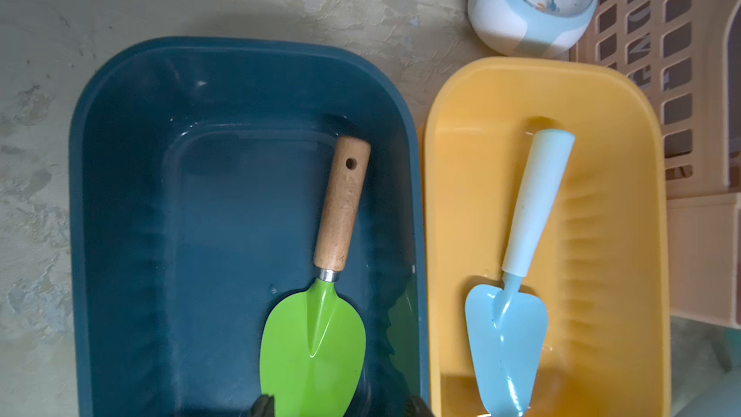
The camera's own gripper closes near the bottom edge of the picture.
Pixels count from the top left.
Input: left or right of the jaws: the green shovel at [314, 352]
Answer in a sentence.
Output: Horizontally, the green shovel at [314, 352] is offset from the gripper to the left.
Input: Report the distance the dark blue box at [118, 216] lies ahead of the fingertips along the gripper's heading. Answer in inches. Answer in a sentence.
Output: The gripper's remaining advance to be level with the dark blue box at [118, 216] is 3 in.
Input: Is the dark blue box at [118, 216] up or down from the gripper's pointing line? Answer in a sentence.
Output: In gripper coordinates, pointing straight at the dark blue box at [118, 216] requires the gripper to move up.
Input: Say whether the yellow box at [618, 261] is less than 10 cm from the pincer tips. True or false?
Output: false
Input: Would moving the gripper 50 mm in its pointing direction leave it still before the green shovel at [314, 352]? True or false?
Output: true
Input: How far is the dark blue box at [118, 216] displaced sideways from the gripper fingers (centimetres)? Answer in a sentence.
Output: Laterally, the dark blue box at [118, 216] lies away from the gripper tips by 12 cm left.
